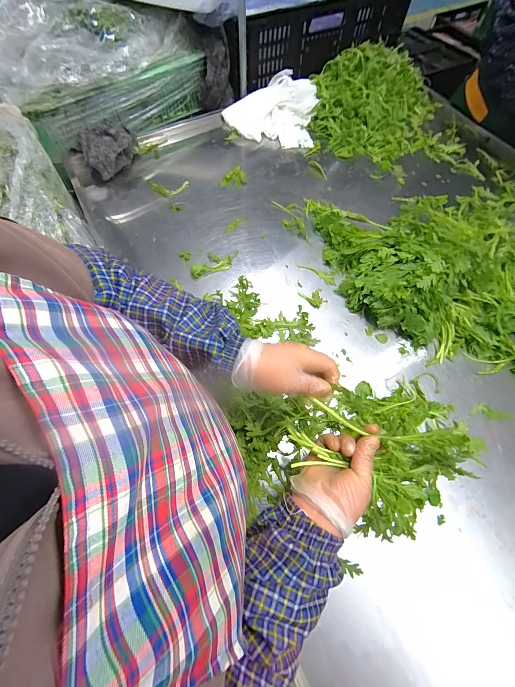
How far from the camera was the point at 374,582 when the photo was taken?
384mm

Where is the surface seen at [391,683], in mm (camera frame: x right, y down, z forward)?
(165, 423, 346)

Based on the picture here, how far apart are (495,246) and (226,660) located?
0.787 meters

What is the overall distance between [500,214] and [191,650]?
3.005 feet

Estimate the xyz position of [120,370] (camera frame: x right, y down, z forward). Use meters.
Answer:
(-0.098, 0.020, 0.196)

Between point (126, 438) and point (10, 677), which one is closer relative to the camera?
point (10, 677)

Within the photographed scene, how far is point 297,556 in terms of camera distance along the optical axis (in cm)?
25.7

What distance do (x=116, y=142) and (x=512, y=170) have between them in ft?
3.346

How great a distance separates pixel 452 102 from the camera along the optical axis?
0.880 m

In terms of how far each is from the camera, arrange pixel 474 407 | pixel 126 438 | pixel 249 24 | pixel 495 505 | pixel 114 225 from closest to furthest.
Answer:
pixel 126 438, pixel 495 505, pixel 474 407, pixel 114 225, pixel 249 24

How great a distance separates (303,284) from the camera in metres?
0.612

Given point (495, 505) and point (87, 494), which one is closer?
point (87, 494)

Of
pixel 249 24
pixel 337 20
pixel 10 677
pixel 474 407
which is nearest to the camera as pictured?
pixel 10 677

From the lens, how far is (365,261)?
614 mm

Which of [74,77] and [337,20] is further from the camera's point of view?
[337,20]

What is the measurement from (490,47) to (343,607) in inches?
44.31

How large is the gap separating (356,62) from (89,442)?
1163mm

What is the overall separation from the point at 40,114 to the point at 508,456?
125.2cm

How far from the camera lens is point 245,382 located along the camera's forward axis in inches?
13.06

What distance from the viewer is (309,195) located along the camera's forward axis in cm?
72.9

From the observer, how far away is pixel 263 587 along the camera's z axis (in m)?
0.256

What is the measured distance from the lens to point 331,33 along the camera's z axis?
87.2 cm

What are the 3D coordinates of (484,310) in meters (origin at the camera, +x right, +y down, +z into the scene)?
(0.441, -0.061, 0.574)
